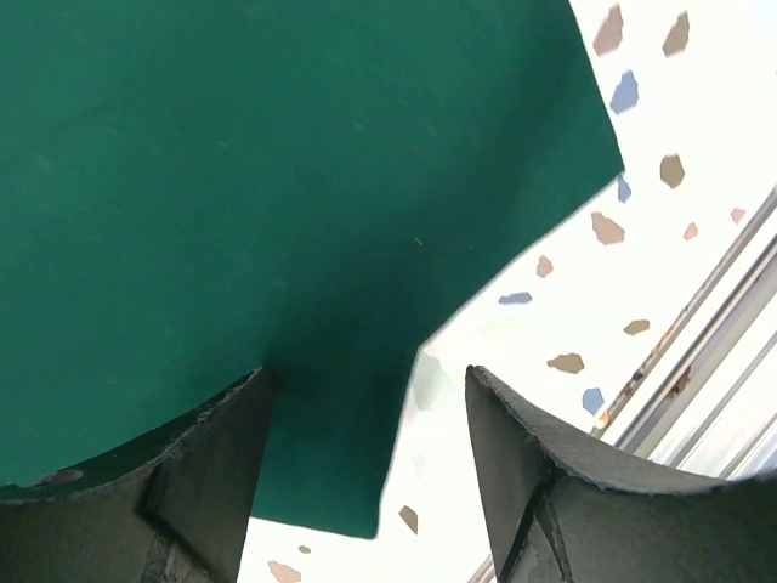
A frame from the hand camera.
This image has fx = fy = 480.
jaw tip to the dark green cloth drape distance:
68 mm
